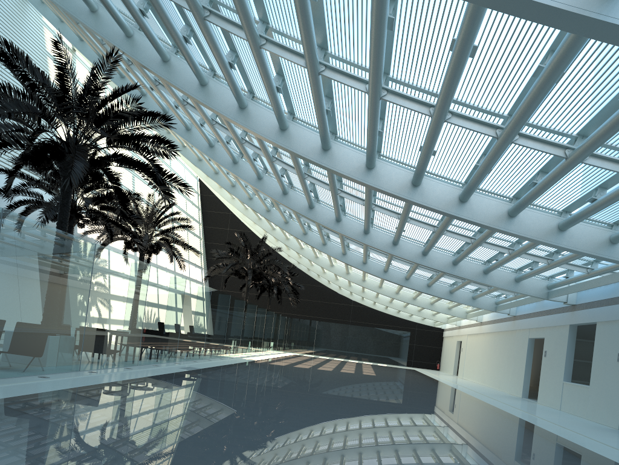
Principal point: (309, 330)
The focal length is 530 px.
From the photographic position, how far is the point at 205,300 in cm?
1878

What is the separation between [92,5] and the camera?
10.8m

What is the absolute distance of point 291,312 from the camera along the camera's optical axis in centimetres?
4164

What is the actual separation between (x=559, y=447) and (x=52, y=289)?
922 centimetres

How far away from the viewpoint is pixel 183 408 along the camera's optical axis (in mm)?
8033

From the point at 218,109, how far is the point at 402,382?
1353 cm

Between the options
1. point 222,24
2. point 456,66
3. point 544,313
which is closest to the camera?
point 456,66

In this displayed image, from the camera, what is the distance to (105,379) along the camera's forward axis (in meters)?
10.3

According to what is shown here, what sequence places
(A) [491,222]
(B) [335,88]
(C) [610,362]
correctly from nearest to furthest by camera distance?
1. (B) [335,88]
2. (A) [491,222]
3. (C) [610,362]

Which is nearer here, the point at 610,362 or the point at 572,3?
the point at 572,3

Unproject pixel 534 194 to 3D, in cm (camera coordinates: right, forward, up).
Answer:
(368, 863, 223)

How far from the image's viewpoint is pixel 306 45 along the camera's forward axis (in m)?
6.77

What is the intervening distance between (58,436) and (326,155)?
24.3 feet

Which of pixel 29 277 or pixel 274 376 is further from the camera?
pixel 274 376

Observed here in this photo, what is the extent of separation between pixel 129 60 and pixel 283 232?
1372 cm

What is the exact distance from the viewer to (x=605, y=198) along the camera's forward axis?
8047 mm

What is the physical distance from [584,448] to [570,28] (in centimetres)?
701

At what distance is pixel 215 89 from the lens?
35.1 feet

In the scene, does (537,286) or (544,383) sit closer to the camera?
(537,286)

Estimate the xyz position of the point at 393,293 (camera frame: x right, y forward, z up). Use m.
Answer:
(4.53, 28.32, 2.01)

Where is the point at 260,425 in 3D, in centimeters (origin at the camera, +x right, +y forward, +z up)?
(-69, 738, -132)

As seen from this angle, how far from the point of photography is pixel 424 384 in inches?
854

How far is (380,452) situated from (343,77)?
520cm
